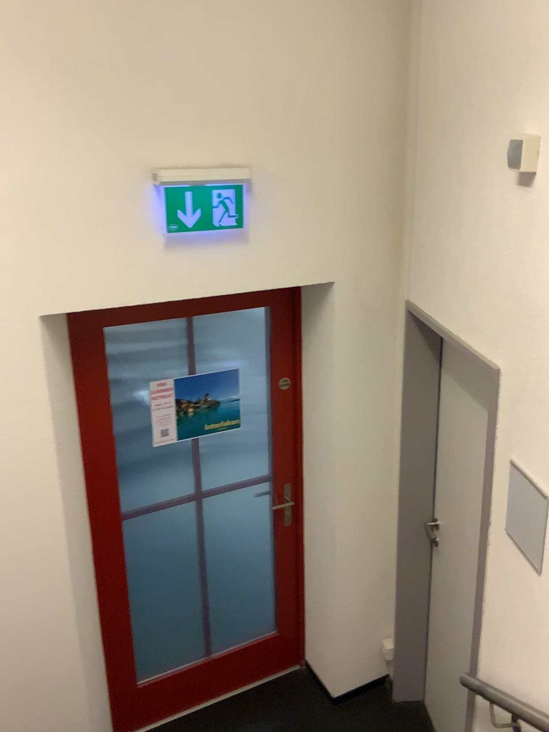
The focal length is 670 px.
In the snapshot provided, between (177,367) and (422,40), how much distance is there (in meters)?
1.62

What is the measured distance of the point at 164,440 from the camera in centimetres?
292

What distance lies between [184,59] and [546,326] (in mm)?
1470

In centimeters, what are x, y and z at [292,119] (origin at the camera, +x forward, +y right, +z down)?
(247, 6, -91)

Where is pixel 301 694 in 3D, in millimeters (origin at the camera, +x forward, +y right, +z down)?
(3459, 139, 1677)

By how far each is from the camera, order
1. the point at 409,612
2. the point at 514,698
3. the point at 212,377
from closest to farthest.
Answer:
the point at 514,698
the point at 212,377
the point at 409,612

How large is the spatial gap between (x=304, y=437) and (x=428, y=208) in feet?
3.86

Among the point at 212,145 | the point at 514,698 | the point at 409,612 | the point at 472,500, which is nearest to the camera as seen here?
the point at 514,698

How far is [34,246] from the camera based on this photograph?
7.11ft

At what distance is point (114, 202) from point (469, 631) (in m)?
1.85

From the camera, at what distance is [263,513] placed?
10.8ft

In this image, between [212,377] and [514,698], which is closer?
[514,698]

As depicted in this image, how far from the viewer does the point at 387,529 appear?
326 centimetres

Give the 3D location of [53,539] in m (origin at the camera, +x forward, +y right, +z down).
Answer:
(2.45, -0.79, 0.62)

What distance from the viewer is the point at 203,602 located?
328cm

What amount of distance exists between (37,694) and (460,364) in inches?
80.3

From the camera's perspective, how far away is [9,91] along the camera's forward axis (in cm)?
202

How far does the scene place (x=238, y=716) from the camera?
10.8 feet

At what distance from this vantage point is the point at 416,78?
254 centimetres

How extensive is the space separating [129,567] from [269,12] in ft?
7.67

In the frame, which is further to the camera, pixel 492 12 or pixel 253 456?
pixel 253 456

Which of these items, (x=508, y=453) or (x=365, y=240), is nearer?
(x=508, y=453)

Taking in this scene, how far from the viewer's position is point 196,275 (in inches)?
96.7
